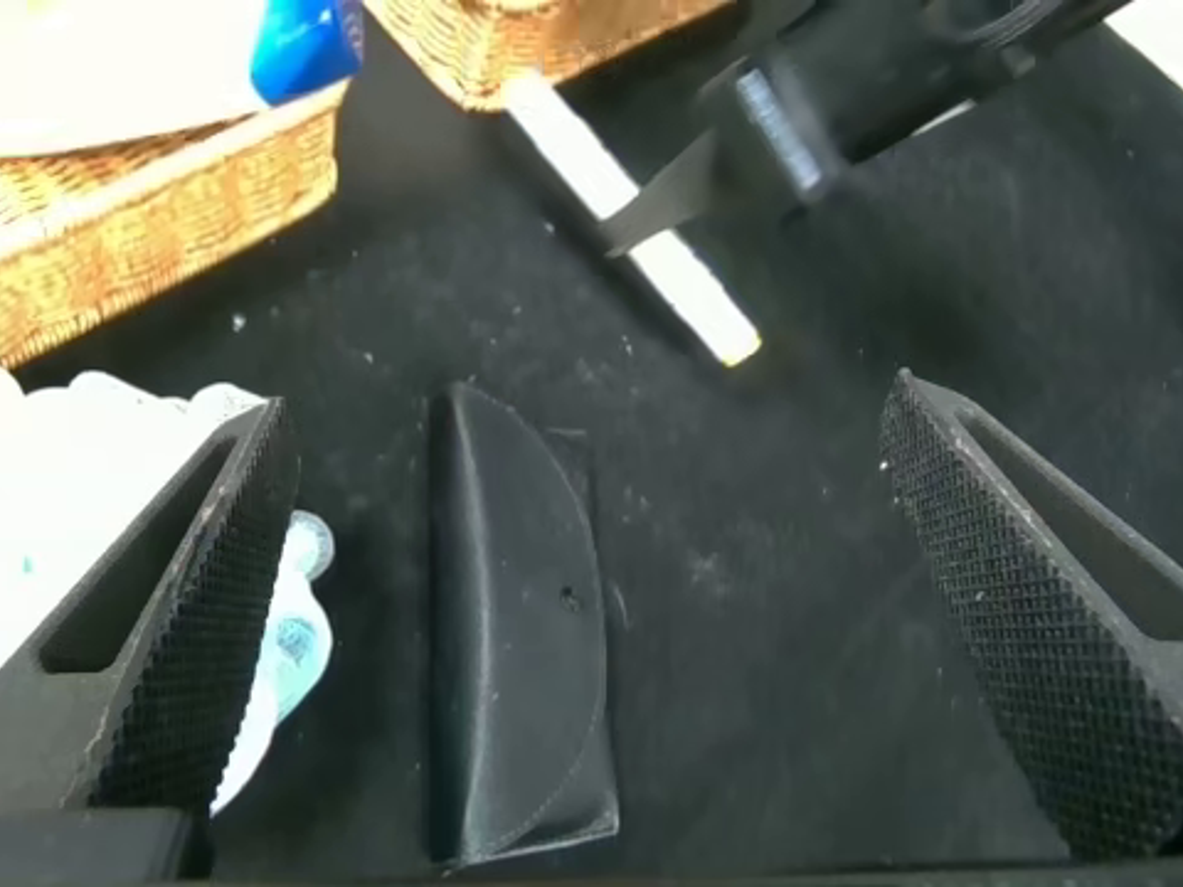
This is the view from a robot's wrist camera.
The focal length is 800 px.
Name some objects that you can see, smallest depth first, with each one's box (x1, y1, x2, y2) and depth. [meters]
black leather case: [431, 384, 621, 867]; 0.263 m
blue plastic package: [251, 0, 365, 106]; 0.299 m

